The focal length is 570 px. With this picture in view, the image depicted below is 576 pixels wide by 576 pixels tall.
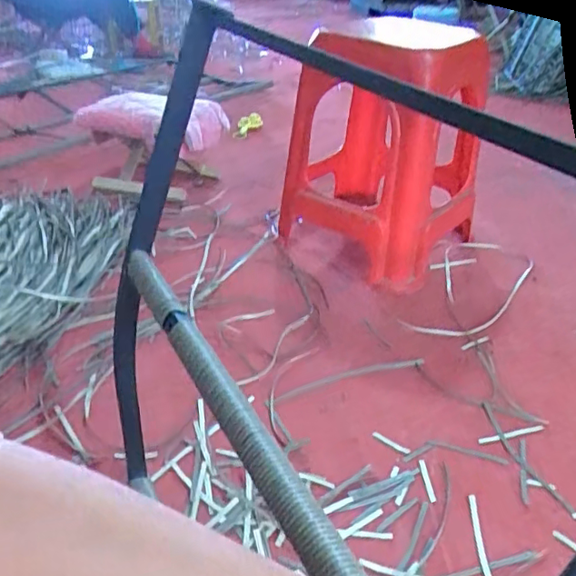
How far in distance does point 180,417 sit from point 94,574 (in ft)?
2.60

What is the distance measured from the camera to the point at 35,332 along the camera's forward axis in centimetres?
108.4

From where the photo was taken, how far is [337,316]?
117.6 centimetres

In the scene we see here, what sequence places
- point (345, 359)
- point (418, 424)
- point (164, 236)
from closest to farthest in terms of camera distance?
point (418, 424) < point (345, 359) < point (164, 236)

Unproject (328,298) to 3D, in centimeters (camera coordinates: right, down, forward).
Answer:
(8.6, 2.2, 121.7)

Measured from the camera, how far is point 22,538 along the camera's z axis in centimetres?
18.8

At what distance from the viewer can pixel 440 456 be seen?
2.892 ft

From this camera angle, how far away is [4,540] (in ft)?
0.61

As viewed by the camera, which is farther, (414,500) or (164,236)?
(164,236)

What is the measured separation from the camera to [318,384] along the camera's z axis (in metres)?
1.03

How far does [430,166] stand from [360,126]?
34.7 cm

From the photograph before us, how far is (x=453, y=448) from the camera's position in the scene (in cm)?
89.5

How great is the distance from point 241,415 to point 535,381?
0.76 meters

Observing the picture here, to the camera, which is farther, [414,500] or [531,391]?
[531,391]

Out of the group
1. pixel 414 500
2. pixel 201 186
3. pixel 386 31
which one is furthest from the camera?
pixel 201 186

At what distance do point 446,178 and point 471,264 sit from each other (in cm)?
25.1

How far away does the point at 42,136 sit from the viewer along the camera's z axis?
6.011 feet

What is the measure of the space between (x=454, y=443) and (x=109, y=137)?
124.1 centimetres

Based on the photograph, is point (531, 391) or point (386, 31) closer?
point (531, 391)

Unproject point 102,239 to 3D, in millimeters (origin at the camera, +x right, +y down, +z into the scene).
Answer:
(-413, -108, 1276)

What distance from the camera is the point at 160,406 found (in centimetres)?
101.3

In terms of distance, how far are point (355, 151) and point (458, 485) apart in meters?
0.96

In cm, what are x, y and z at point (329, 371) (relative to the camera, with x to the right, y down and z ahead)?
(7.6, 15.3, 105.6)
